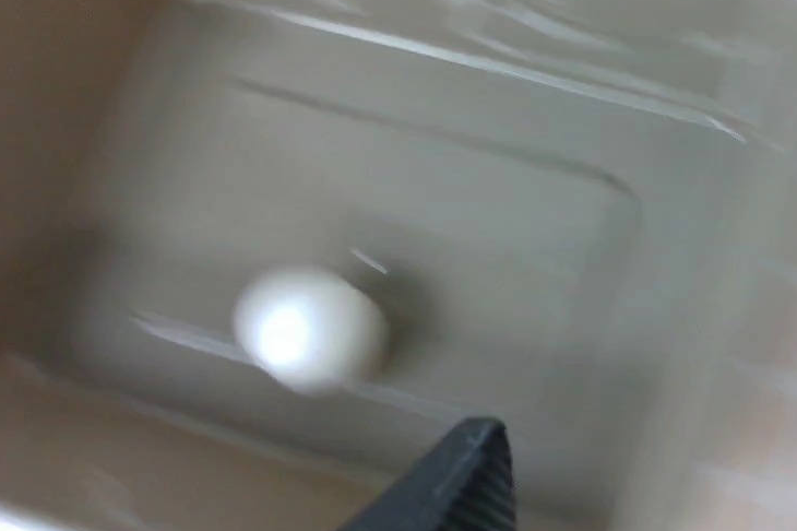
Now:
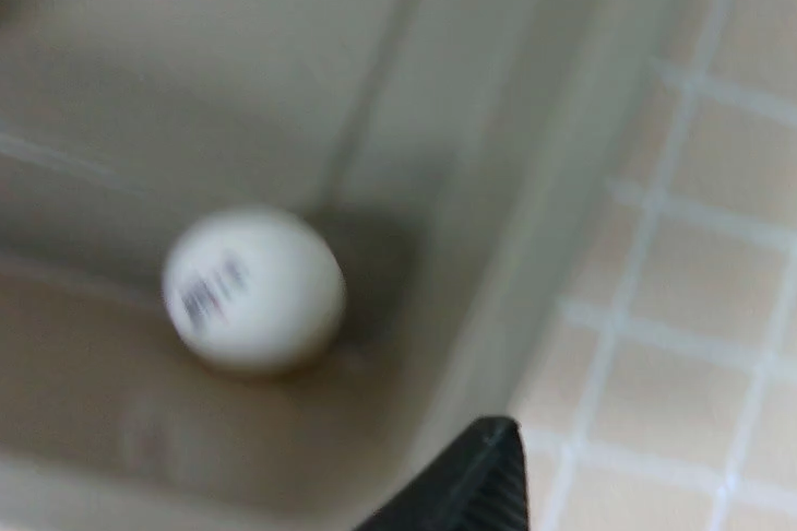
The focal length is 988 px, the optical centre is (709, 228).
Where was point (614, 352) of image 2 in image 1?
[779, 520]
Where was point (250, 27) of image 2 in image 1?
[491, 279]
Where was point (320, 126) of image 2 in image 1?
[541, 348]
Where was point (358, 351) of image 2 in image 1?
[575, 526]
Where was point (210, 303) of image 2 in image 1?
hidden
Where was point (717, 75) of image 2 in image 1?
out of view
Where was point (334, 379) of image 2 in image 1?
out of view
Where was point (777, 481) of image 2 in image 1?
out of view
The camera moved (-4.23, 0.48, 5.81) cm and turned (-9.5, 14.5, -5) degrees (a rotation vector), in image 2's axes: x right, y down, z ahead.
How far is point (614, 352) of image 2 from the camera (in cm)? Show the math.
In image 1: (779, 520)
Lens distortion: small
With the camera's turn undone = (779, 520) rotated by (9.5, -14.5, 5) degrees = (510, 345)
Disparity in x = 510 - 614 = -104 px
Pixels from centre = 510 - 709 = -199 px
Depth = (focal length * move right - pixels from centre * move ahead) / disparity = (988 * (-4.23) - (-199) * 5.81) / (-104) = (-4179.24 - (-1156.19)) / (-104) = -3023.05 / (-104) = 29.1 cm
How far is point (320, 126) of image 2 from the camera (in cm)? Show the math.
In image 1: (541, 348)
Lens distortion: small
With the camera's turn undone = (541, 348) rotated by (9.5, -14.5, 5) degrees = (264, 158)
Disparity in x = 264 - 320 = -56 px
Pixels from centre = 264 - 709 = -445 px
Depth = (focal length * move right - pixels from centre * move ahead) / disparity = (988 * (-4.23) - (-445) * 5.81) / (-56) = (-4179.24 - (-2585.45)) / (-56) = -1593.79 / (-56) = 28.5 cm
